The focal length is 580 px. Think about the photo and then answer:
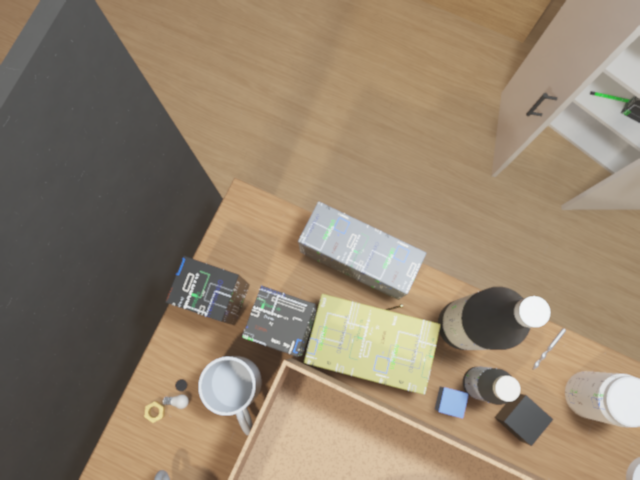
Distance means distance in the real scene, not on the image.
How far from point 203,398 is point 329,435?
7.76 inches

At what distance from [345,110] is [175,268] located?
3.070 feet

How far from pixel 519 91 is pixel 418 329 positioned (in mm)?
1077

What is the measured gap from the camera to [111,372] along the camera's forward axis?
3.358 feet

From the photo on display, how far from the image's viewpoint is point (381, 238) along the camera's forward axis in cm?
80.3

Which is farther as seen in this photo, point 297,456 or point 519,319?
point 297,456

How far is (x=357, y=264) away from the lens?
0.796 meters

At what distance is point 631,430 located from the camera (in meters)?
0.847

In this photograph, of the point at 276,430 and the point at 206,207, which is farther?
the point at 206,207

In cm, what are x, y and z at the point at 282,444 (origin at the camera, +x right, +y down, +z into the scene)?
(-5.5, 29.8, 84.1)

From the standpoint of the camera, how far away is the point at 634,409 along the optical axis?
28.64 inches

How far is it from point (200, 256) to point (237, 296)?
0.122 meters

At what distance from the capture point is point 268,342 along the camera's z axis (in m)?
0.684

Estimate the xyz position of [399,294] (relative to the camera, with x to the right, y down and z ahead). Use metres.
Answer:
(0.113, 0.078, 0.824)

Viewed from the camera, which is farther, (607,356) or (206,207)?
(206,207)

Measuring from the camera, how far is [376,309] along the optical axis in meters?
0.817

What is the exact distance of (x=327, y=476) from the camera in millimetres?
833
